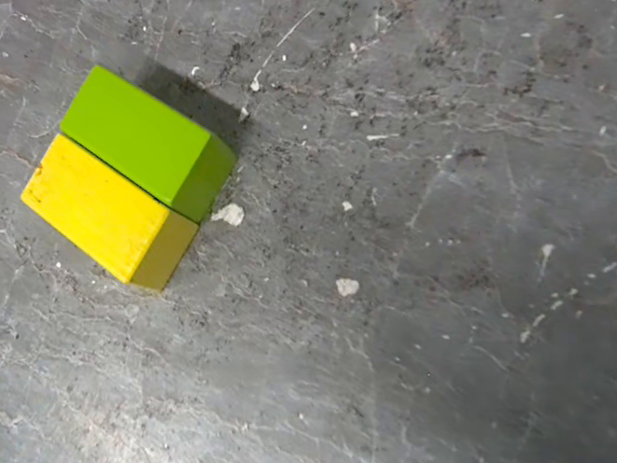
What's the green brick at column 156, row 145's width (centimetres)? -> 2.9 cm.
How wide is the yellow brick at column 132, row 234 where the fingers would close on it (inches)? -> 1.1 in.
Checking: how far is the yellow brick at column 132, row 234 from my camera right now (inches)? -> 8.8 in.
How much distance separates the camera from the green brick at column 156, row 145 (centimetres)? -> 22.9 cm.
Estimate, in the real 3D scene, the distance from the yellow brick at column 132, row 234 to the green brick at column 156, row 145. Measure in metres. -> 0.032 m.
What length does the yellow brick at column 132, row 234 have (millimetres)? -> 65 mm.
